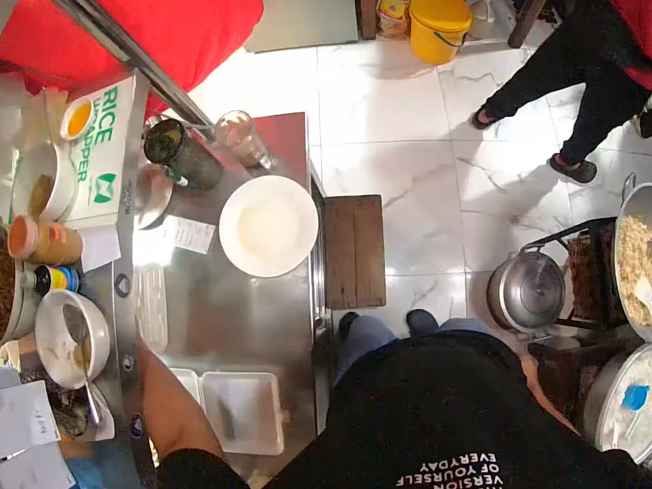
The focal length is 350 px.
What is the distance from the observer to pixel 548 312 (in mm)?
1121

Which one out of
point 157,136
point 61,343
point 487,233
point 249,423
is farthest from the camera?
point 487,233

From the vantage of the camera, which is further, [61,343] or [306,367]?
[306,367]

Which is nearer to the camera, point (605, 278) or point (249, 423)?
point (249, 423)

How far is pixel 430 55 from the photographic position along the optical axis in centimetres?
146.6

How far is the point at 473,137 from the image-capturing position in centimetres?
145.3

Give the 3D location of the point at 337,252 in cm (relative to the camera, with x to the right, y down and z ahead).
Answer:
(4.0, 2.7, 117.6)

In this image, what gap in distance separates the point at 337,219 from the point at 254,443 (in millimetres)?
771

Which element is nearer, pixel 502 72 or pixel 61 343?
pixel 61 343

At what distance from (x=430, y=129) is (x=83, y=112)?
139.1cm

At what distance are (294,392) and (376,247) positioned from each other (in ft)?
2.13

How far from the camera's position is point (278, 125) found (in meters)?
1.05

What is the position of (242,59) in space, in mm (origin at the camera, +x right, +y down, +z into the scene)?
(-441, -1000, 1632)

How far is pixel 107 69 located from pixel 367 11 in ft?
4.32

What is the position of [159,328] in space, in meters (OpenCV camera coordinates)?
(-0.354, 0.179, 0.662)

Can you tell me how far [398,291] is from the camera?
143.3cm

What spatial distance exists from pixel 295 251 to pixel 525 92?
1.19 metres

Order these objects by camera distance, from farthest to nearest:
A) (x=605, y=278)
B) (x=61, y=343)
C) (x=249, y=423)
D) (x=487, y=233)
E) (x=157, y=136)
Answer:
(x=487, y=233), (x=605, y=278), (x=249, y=423), (x=157, y=136), (x=61, y=343)

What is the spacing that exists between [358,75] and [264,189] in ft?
3.91

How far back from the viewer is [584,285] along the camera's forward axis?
0.97m

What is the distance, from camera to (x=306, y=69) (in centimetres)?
161.4

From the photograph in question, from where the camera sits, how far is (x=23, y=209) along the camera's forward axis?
37.0 centimetres

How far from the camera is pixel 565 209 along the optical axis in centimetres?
138.0
